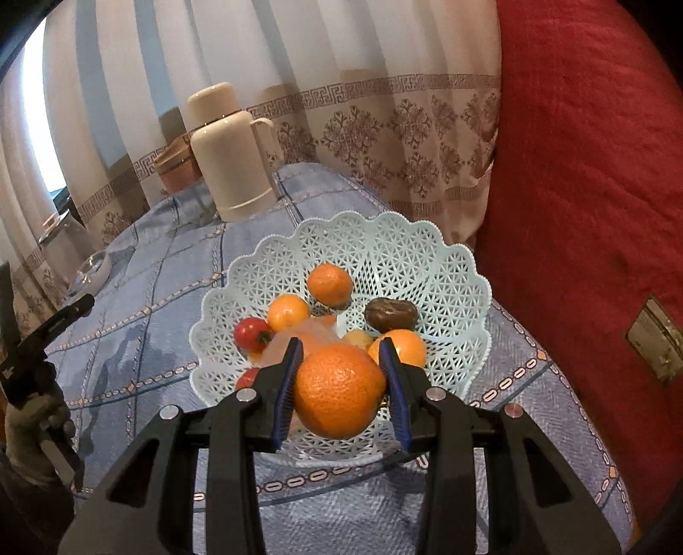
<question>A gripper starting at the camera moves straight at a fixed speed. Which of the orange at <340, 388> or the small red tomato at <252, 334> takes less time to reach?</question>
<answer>the orange</answer>
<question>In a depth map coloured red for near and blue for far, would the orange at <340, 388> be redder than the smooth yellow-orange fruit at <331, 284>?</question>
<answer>yes</answer>
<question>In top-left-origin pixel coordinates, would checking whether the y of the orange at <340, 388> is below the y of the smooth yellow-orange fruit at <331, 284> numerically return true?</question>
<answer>no</answer>
